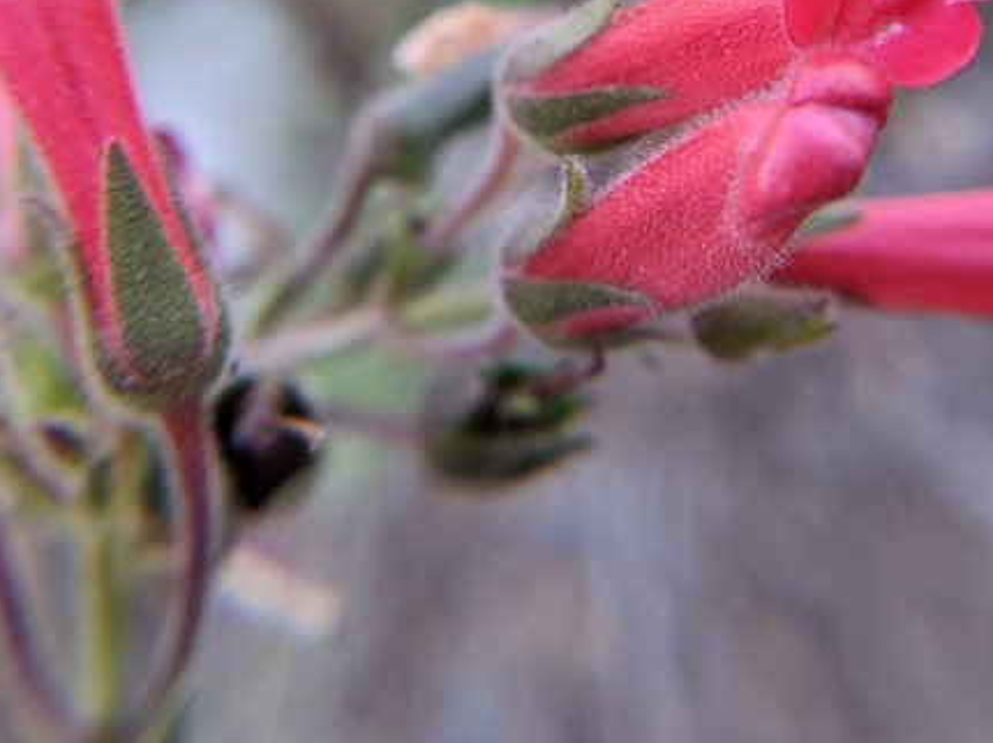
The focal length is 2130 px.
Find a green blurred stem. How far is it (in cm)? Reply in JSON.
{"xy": [190, 548], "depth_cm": 7.7}
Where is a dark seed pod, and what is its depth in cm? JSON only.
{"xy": [264, 439], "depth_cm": 8.2}
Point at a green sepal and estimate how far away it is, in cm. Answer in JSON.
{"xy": [153, 305], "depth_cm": 7.2}
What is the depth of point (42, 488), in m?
0.08
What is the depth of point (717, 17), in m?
0.08
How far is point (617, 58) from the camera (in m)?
0.08
